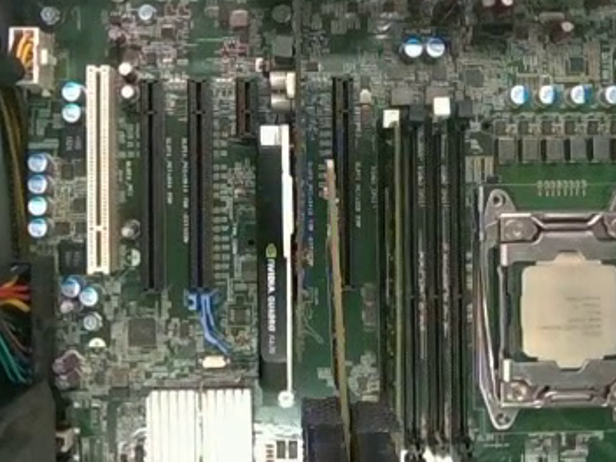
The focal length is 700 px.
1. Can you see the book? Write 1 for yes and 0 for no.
0
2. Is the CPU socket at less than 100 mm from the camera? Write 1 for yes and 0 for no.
0
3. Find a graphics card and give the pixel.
(273, 263)
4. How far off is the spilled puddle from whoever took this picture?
No spilled puddle visible
